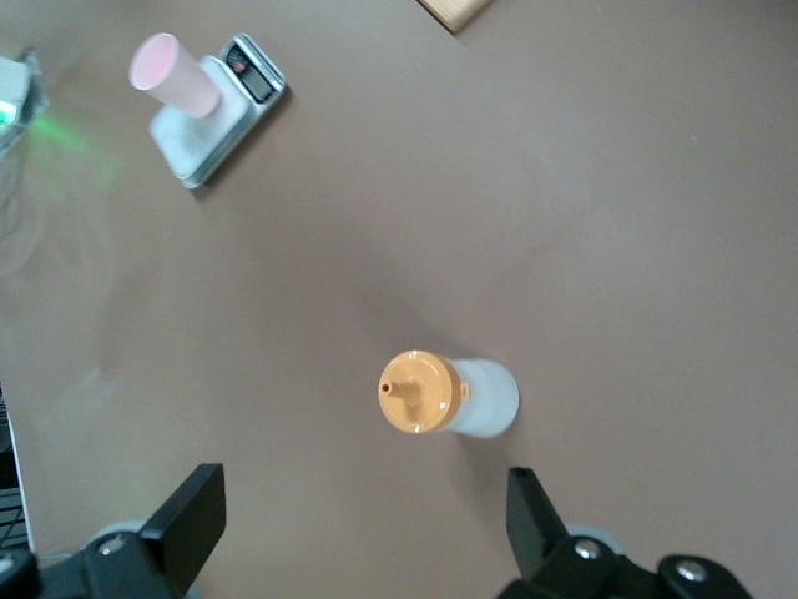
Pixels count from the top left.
Could you estimate the x, y, z coordinates of the pink cup relative to the camera? I'd like them in millimetres, and the axes are x right, y down, z forward.
(-283, -275, 572)
